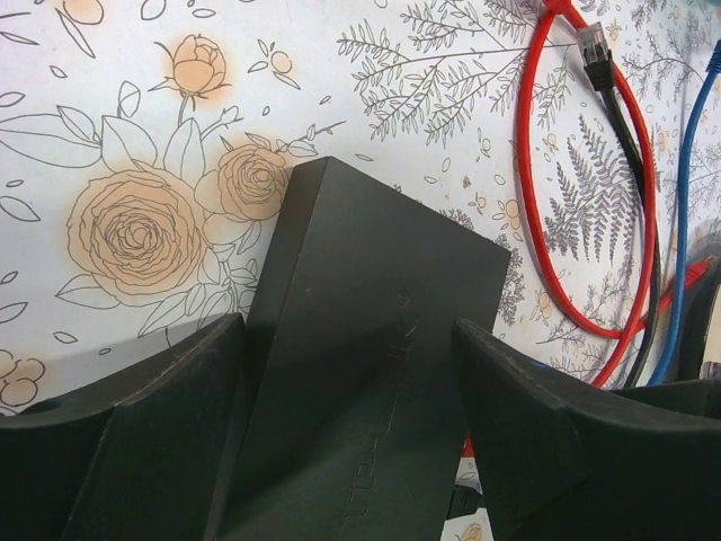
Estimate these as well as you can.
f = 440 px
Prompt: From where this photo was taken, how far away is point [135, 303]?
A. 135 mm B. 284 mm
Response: A

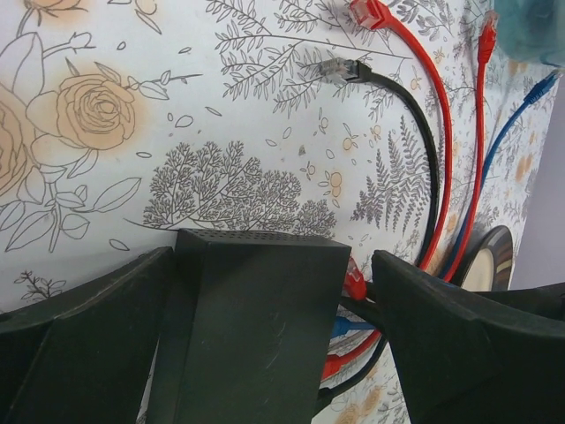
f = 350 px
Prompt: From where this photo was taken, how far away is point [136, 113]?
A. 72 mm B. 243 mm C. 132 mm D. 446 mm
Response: C

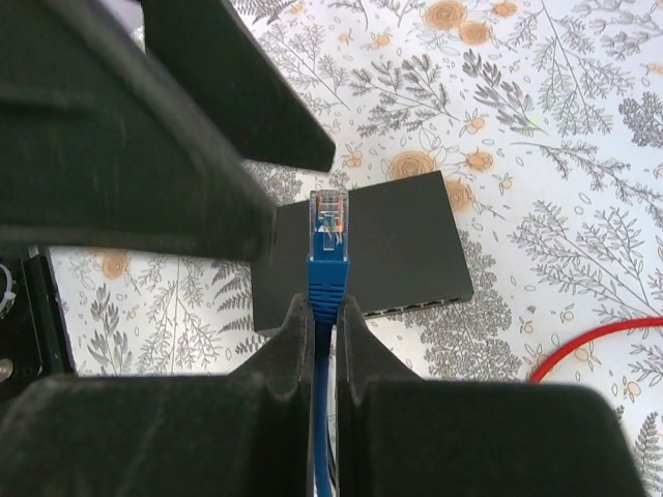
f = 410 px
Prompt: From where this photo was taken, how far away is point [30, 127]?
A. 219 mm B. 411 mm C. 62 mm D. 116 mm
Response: C

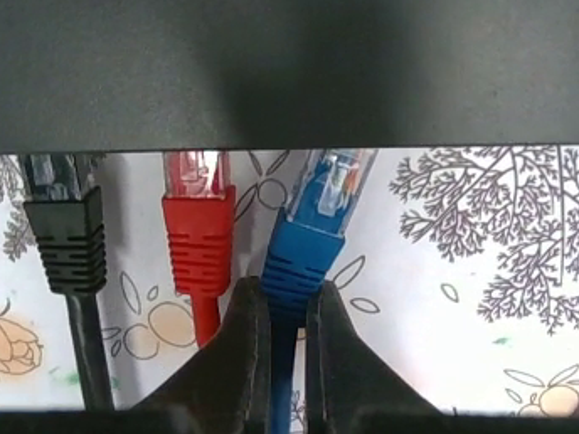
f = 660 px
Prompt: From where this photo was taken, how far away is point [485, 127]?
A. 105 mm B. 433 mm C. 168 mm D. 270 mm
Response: A

